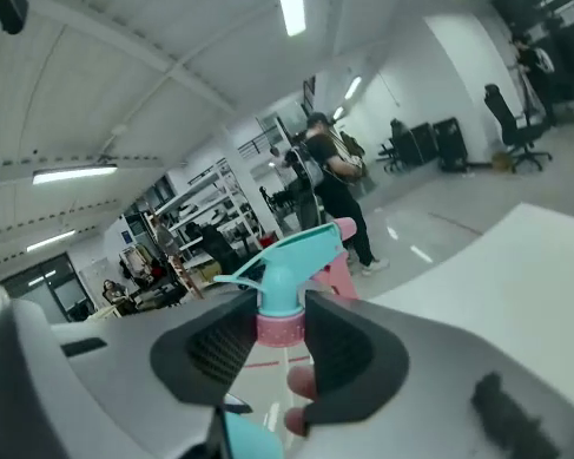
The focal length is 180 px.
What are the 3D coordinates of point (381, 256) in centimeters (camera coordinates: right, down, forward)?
(110.5, 33.7, 196.9)

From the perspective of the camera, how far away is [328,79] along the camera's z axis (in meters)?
3.180

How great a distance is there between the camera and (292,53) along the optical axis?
212.3 cm

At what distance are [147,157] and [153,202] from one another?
6.239 ft

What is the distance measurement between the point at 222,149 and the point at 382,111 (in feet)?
13.350

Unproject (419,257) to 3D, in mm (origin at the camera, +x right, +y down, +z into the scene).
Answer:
(1332, 317, 1579)

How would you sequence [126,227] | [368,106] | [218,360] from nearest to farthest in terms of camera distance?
[218,360] → [368,106] → [126,227]

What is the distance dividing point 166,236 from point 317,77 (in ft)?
13.906

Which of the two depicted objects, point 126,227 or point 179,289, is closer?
point 179,289

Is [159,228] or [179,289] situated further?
[179,289]

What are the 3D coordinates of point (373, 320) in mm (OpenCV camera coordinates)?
(38, 41, 72)

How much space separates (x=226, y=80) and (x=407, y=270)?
3580 mm

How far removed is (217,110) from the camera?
9.546 ft

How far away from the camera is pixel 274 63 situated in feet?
7.269

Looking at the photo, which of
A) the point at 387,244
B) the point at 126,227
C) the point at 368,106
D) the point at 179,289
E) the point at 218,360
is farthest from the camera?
the point at 126,227

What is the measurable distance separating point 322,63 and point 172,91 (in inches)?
113.38

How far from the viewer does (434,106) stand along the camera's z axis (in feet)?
7.356

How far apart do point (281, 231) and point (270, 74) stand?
10.006ft

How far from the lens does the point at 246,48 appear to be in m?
1.685

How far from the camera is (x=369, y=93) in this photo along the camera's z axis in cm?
362.5

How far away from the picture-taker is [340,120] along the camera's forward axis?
4.418 metres

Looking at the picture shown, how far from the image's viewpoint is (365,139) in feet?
13.748

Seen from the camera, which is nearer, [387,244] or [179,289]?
[387,244]
